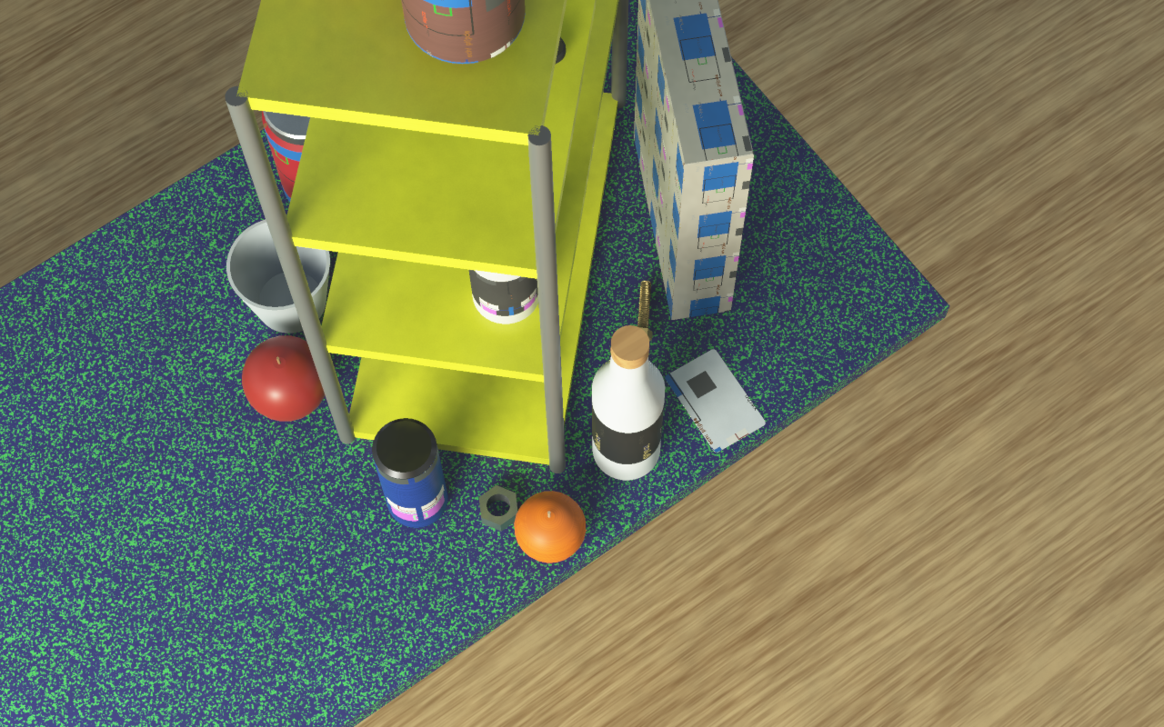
Query: How far away from the viewer does the bolt located at (645, 307) sit?
1) 1.78 m
2) 10.66 m
3) 3.23 m
4) 5.87 m
Result: 1) 1.78 m
Query: Please tell me the depth of the cup located at (268, 280) as seen from the camera.
1) 1.80 m
2) 3.66 m
Result: 1) 1.80 m
Query: Range to the card located at (715, 400)?
1) 0.23 m
2) 0.89 m
3) 0.45 m
4) 1.75 m
Result: 4) 1.75 m
Query: Let me know the depth of the bottle located at (627, 408).
1) 0.84 m
2) 0.44 m
3) 1.59 m
Result: 3) 1.59 m
Query: Tell me how far it is between the cup located at (268, 280) and the point at (191, 461).
1) 0.09 m
2) 0.37 m
3) 0.18 m
Result: 3) 0.18 m
